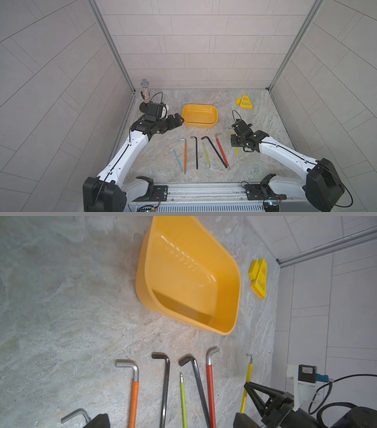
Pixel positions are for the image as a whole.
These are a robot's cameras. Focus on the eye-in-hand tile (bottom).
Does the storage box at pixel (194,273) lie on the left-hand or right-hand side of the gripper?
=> right
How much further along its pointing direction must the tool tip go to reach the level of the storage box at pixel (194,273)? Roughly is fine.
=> 29 cm
